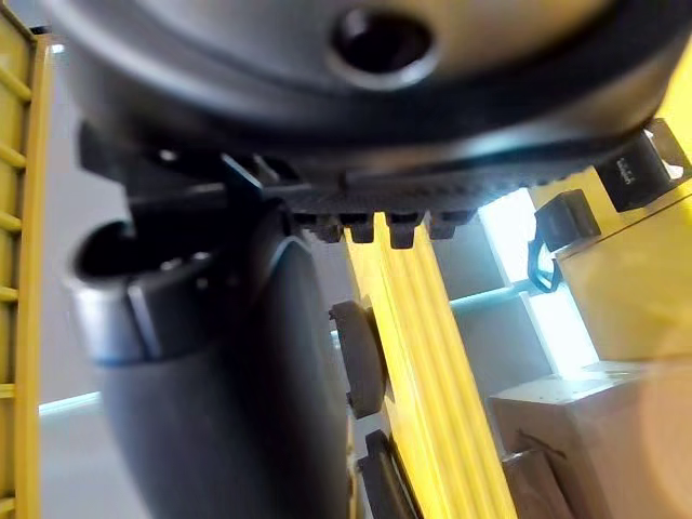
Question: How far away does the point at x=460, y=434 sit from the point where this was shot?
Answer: around 8.5 inches

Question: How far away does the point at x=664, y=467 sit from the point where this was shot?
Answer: around 15.8 inches

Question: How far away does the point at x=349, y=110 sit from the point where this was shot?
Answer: around 1.9 inches

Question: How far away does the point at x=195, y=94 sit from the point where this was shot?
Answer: around 1.8 inches

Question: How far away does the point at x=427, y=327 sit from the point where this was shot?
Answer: around 8.9 inches

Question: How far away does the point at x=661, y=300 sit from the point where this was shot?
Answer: around 21.4 inches

